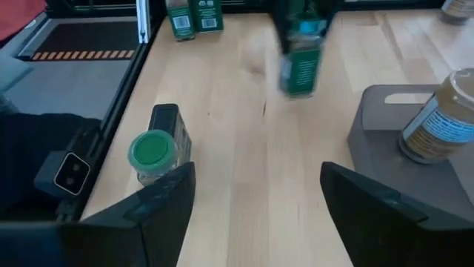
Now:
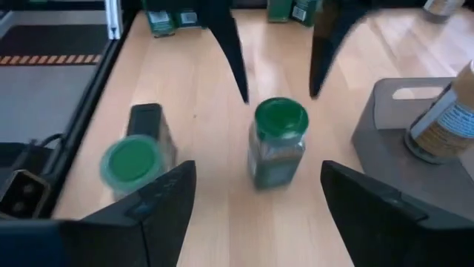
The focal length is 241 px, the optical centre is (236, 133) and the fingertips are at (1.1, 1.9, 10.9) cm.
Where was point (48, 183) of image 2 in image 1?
[89, 165]
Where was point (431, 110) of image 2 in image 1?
[419, 114]
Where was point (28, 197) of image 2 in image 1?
[76, 174]
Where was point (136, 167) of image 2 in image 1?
[154, 155]
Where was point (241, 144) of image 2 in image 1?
[247, 139]
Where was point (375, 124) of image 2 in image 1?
[362, 126]
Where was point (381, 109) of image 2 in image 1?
[370, 113]
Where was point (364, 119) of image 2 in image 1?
[356, 120]
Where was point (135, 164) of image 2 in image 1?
[154, 152]
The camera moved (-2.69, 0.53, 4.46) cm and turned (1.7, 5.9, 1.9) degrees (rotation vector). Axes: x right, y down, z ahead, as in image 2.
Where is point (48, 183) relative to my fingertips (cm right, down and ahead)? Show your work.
In image 1: (89, 165)
Lens distortion: small
Without the rotation = (89, 165) rotated by (-1.7, -5.9, -1.9) degrees = (53, 181)
Parallax in x = 53 - 48 = 5 px, too small to triangulate
Depth ≈ 25.7 cm
Right of the camera ≈ -20.4 cm
Down from the camera ≈ 5.4 cm
Offset = (right, down, depth) - fingertips = (-20.4, 5.4, 25.7) - (1.1, 1.9, 10.9) = (-21.5, 3.5, 14.8) cm
Between the fingers? no
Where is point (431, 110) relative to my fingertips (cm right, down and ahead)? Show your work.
In image 1: (419, 114)
Lens distortion: small
Without the rotation = (419, 114) rotated by (-1.7, -5.9, -1.9) degrees = (382, 117)
Parallax in x = 382 - 431 = -49 px
Pixels from centre = 382 - 236 = 146 px
Depth = (focal length × move right - pixels from centre × move ahead) / parallax = (241 × (-2.69) - 146 × 4.46) / (-49) = (-648.29 - 651.16) / (-49) = -1299.45 / (-49) = 26.5 cm
Right of the camera ≈ 21.7 cm
Down from the camera ≈ -2.6 cm
Offset = (right, down, depth) - fingertips = (21.7, -2.6, 26.5) - (1.1, 1.9, 10.9) = (20.6, -4.5, 15.6) cm
Between the fingers? no
